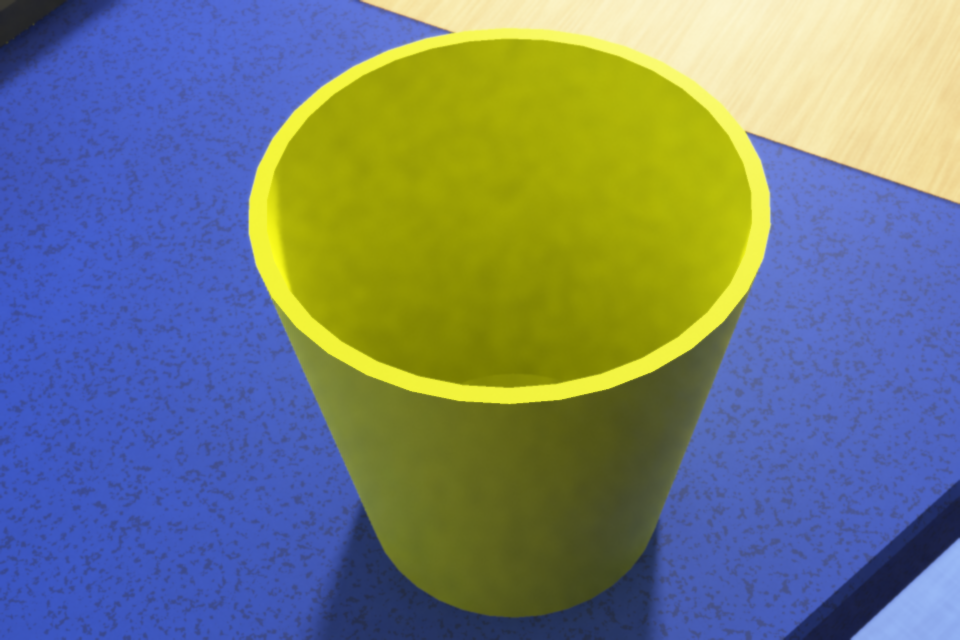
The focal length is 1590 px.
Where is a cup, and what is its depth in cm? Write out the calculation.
Pixel: (511, 279)
Endpoints: (379, 540), (581, 35)
Apparent size = √((581 - 379)² + (540 - 35)²) = 544 px
True size ≈ 10.5 cm
Depth = focal length × true size / apparent size = 1590 × 10.5 / 544 = 30.7 cm
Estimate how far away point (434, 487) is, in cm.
27.1
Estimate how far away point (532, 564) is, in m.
0.29
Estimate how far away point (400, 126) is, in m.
0.30
